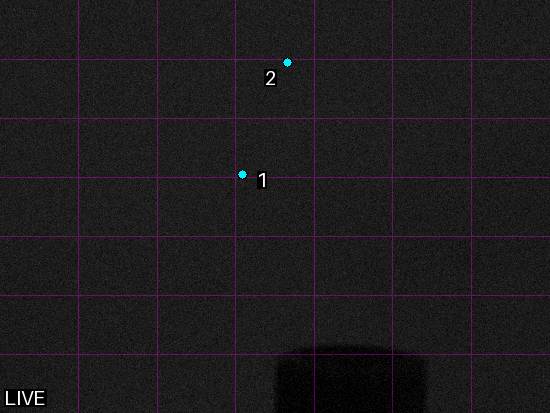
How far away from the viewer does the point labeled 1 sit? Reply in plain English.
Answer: Maybe 29.2cm.
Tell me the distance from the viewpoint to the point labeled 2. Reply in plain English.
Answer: 29.0cm from the camera.
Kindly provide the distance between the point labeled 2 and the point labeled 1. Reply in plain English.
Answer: Just about 3.5cm.
